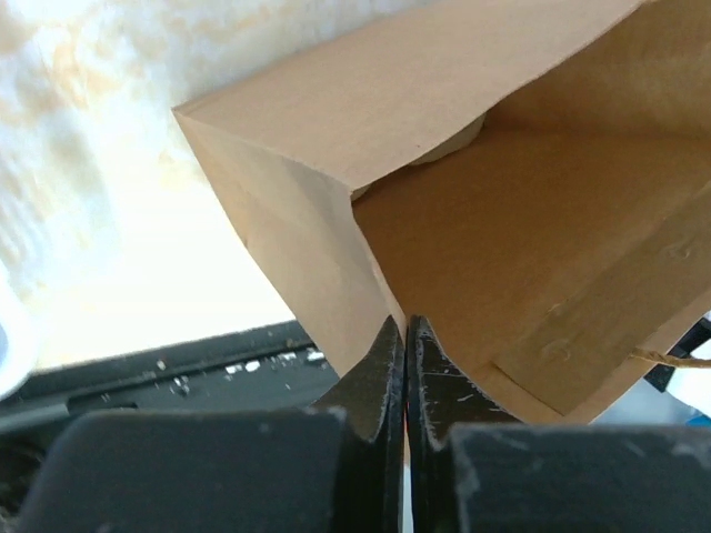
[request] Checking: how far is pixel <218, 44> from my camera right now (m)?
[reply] around 0.374 m
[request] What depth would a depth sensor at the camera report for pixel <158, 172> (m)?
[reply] around 0.387 m
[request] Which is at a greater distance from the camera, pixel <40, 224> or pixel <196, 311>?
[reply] pixel <196, 311>
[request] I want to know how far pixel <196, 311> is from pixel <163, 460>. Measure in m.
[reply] around 0.414 m
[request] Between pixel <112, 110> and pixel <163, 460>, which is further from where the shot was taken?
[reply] pixel <112, 110>
